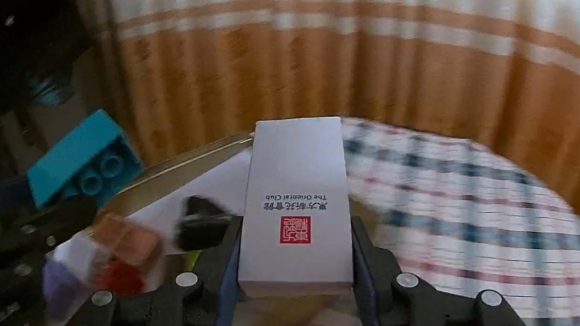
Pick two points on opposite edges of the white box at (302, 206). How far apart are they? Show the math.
Real size ≈ 3.9 cm
Edge pixels: (244, 208), (348, 205)
Size in the image = √((348 − 244)² + (208 − 205)²) = 104 px
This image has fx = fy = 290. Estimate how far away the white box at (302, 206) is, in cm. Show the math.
Depth = focal length × real size / size in the image = 290 × 3.9 / 104 = 10.9 cm
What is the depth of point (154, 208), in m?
0.267
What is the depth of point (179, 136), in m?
1.008
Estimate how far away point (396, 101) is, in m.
0.566
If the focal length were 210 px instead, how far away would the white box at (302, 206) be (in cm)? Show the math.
Depth = focal length × real size / size in the image = 210 × 3.9 / 104 = 7.9 cm
